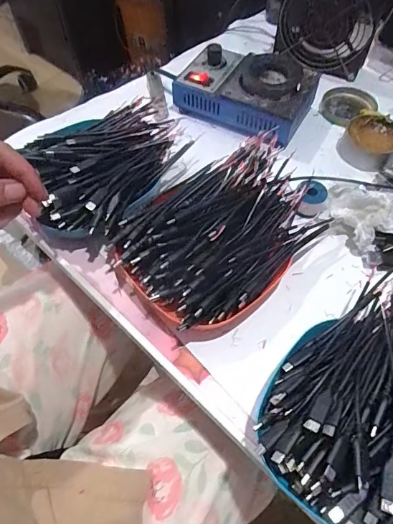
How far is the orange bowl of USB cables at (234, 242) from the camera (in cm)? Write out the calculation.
Opposite edges: (143, 292), (304, 184)
True size ≈ 17.3 cm
Apparent size = √((304 − 143)² + (292 − 184)²) = 194 px
Focal length ≈ 410 px
Depth = focal length × true size / apparent size = 410 × 17.3 / 194 = 36.6 cm
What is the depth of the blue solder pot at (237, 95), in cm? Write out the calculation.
Opposite edges: (184, 69), (308, 112)
True size ≈ 15.7 cm
Apparent size = √((308 − 184)² + (112 − 69)²) = 131 px
Depth = focal length × true size / apparent size = 410 × 15.7 / 131 = 49.1 cm
